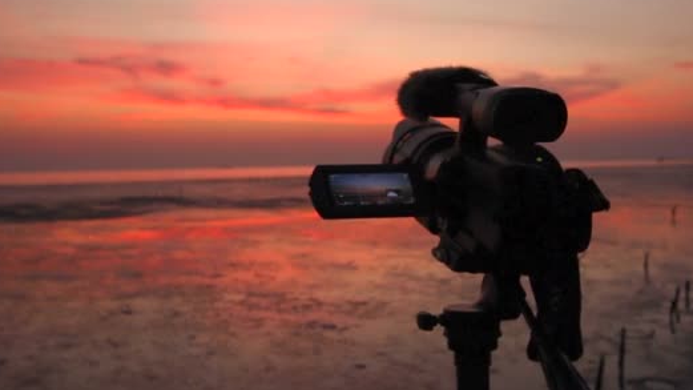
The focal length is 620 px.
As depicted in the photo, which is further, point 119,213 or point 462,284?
point 119,213

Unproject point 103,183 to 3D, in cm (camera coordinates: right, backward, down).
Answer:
(-2831, -7260, -139)

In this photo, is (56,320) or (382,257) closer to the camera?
(56,320)

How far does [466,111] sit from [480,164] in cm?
17

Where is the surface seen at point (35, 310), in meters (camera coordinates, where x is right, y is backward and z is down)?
(-6.13, -12.30, 2.28)

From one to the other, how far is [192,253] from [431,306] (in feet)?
34.3

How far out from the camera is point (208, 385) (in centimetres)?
837

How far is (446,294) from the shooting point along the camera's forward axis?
13.2 m

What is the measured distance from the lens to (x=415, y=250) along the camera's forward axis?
65.3ft

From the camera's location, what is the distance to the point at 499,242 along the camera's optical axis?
1229mm

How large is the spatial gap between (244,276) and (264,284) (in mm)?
1508

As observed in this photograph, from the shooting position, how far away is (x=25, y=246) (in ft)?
71.3

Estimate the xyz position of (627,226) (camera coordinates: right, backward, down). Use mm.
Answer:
(11881, -26092, 1353)

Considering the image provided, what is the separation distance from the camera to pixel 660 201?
4034 centimetres

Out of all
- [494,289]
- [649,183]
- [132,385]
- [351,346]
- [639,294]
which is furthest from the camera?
[649,183]

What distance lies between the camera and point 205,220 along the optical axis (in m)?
31.9

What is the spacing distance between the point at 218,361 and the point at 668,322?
7.75 m

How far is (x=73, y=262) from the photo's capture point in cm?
1819

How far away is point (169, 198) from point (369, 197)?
47.8 m

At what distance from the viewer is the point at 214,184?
71.2 metres

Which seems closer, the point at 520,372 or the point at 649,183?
the point at 520,372

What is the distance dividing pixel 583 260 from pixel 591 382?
9.76 m

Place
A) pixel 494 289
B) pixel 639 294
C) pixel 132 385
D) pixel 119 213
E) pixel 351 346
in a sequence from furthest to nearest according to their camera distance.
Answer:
1. pixel 119 213
2. pixel 639 294
3. pixel 351 346
4. pixel 132 385
5. pixel 494 289
